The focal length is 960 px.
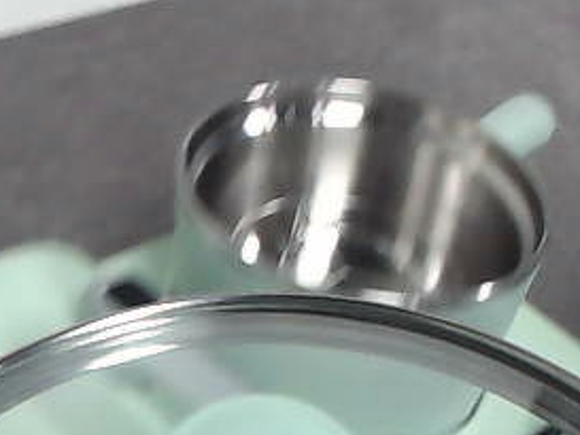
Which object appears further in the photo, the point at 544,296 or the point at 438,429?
the point at 544,296

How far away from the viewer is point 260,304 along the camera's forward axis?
0.196 m

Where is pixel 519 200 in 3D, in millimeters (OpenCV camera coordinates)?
(102, -7, 433)

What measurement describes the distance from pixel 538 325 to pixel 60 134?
339mm

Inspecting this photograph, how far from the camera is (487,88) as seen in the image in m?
0.773

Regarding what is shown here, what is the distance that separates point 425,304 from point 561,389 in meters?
0.180

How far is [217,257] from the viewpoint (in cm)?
37.5

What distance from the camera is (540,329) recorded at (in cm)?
47.5

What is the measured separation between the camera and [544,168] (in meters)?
0.694

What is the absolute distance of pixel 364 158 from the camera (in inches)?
18.75

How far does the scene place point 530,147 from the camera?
0.507m

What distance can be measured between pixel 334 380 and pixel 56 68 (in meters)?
0.407

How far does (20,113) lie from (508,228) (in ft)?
1.198

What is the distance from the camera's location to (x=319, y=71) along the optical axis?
75.8cm

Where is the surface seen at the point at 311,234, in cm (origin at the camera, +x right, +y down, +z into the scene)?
(1.1, 0.9, 48.1)

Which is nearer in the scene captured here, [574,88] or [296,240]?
[296,240]

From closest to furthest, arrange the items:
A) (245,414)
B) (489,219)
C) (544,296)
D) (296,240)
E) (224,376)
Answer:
1. (245,414)
2. (224,376)
3. (489,219)
4. (296,240)
5. (544,296)

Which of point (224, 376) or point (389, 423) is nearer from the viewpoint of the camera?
point (224, 376)

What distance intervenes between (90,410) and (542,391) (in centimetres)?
21.9

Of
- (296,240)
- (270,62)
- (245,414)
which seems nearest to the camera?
(245,414)

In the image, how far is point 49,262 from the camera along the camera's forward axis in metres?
0.423

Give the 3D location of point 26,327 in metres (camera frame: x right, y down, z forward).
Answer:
(-0.107, 0.045, 0.388)

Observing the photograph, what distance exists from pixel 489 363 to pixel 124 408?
207mm
